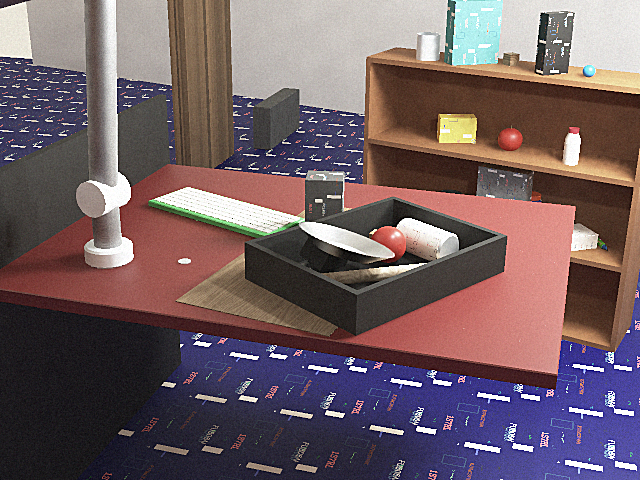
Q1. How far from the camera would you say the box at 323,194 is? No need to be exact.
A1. ~1.8 metres

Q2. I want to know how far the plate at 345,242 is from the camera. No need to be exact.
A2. ~1.7 metres

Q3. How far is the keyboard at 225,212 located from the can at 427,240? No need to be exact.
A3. ~0.5 metres

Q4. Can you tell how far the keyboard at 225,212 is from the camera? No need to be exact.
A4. ~2.0 metres

